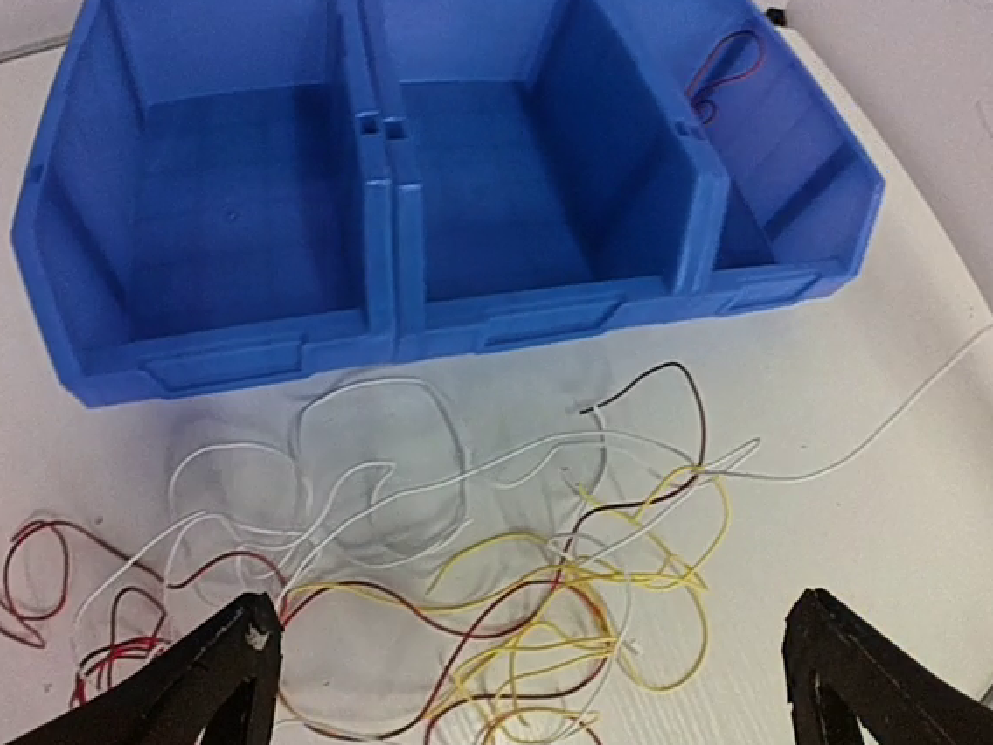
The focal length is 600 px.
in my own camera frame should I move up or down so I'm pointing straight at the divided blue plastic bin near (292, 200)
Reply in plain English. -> Head up to aim at the divided blue plastic bin near (292, 200).
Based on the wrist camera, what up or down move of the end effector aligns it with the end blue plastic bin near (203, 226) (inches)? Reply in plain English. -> 0.5 inches up in the wrist view.
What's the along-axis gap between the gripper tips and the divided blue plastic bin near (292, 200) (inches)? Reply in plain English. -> Close to 10.3 inches.
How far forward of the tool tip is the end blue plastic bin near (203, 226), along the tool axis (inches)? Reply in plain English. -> It's 9.2 inches.
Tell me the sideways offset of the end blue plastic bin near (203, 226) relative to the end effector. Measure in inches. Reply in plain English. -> About 7.4 inches left.
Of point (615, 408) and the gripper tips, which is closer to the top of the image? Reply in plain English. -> Point (615, 408) is closer to the top edge than the gripper tips.
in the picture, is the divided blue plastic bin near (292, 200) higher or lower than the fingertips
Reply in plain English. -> The divided blue plastic bin near (292, 200) is higher in the picture.
